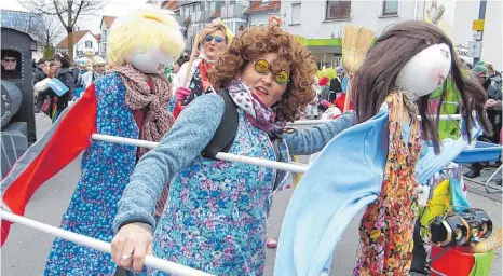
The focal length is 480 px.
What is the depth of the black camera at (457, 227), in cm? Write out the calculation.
Opposite edges: (430, 235), (492, 221)
Physical span ≈ 35.8 cm
Span in the image = √((492 − 430)² + (235 − 221)²) = 64 px
Distance = focal length × physical span / span in the image = 480 × 35.8 / 64 = 268.5 cm
